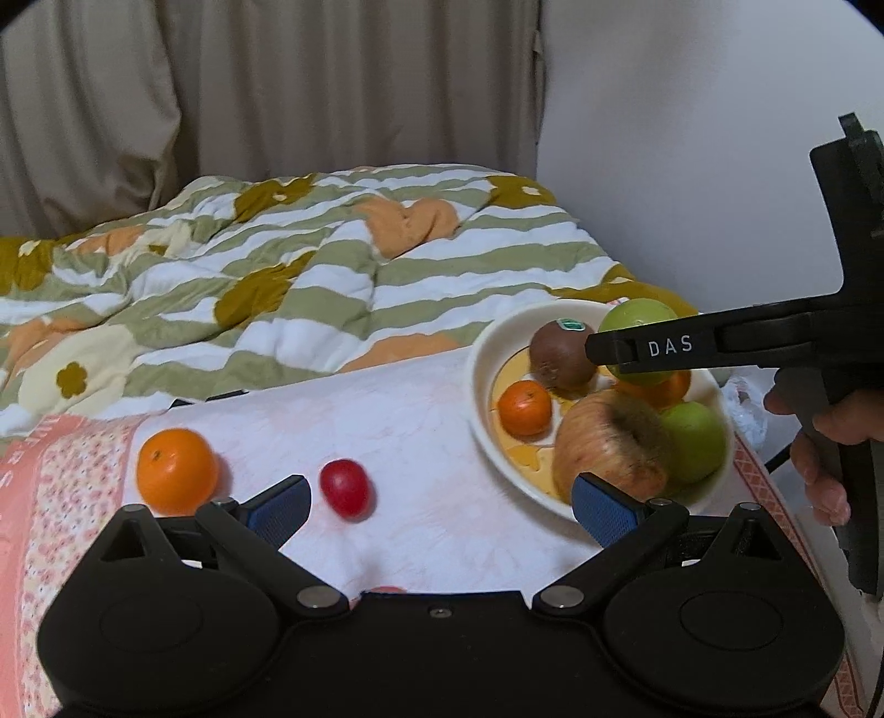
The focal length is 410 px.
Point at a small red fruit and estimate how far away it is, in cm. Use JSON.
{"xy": [345, 487], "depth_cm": 22.3}
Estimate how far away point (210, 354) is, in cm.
57.3
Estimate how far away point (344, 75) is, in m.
0.94
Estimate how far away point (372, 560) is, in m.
0.22
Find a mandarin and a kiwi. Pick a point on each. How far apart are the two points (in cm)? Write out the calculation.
Mandarin: pixel (524, 406), depth ≈ 25.4 cm
Kiwi: pixel (558, 353), depth ≈ 27.7 cm
Difference across the image ≈ 4.6 cm
Depth difference = 27.7 - 25.4 = 2.3 cm
Total distance = √(difference across the image² + depth difference²) = √(4.6² + 2.3²) = 5.1 cm
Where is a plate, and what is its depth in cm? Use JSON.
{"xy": [481, 398], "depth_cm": 27.1}
